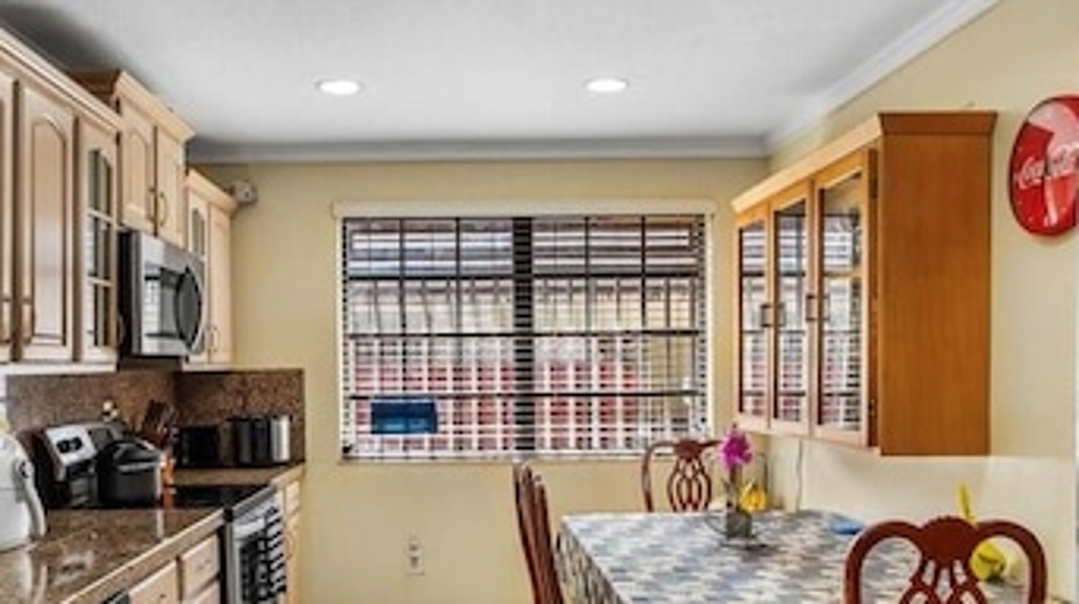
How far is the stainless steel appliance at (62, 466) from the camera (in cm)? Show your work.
Edges: (66, 424), (66, 508)
Actual size ≈ 28.8 cm
Apparent size = 508 − 424 = 84 px
Focal length ≈ 970 px
Distance = focal length × actual size / apparent size = 970 × 28.8 / 84 = 332.6 cm
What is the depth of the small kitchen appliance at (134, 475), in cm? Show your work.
Edges: (131, 434), (131, 508)
Actual size ≈ 25.8 cm
Apparent size = 508 − 434 = 74 px
Distance = focal length × actual size / apparent size = 970 × 25.8 / 74 = 338.2 cm
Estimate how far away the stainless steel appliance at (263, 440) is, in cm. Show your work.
Edges: (226, 440), (293, 440)
Actual size ≈ 31.4 cm
Apparent size = 293 − 226 = 67 px
Distance = focal length × actual size / apparent size = 970 × 31.4 / 67 = 454.6 cm
